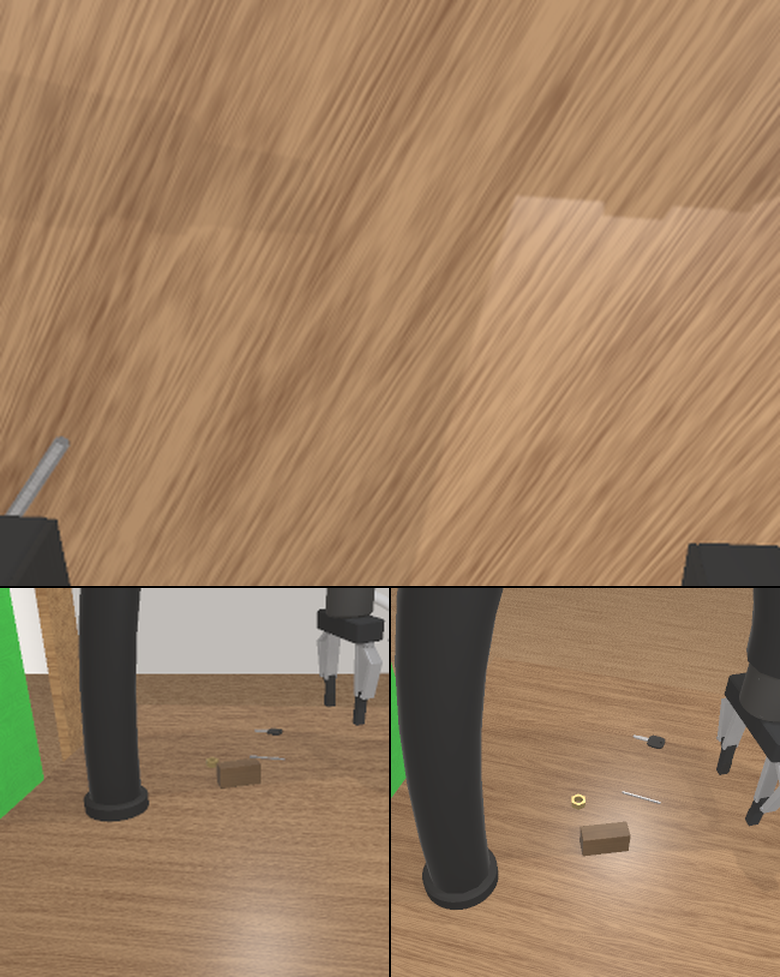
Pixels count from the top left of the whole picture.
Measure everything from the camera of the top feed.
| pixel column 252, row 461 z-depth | 9.0 in |
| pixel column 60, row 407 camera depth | 9.0 in |
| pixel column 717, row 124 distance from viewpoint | 7.1 in |
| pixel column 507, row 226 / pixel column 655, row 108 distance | 1.4 in |
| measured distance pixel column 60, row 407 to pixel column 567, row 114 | 5.2 in |
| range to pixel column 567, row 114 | 7.2 in |
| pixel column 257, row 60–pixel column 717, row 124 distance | 3.5 in |
